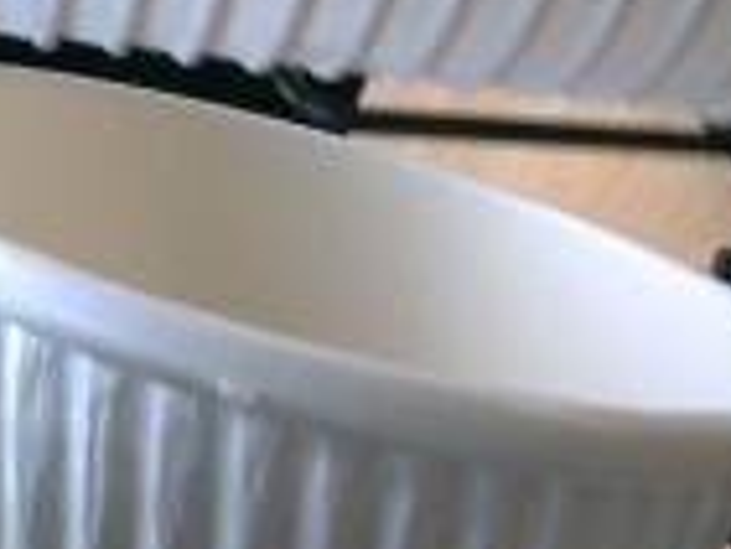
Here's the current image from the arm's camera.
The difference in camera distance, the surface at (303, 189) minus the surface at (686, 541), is fifty-eight millimetres.
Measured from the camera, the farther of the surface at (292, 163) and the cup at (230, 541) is the surface at (292, 163).
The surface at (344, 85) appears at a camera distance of two hundred fifty-six millimetres.
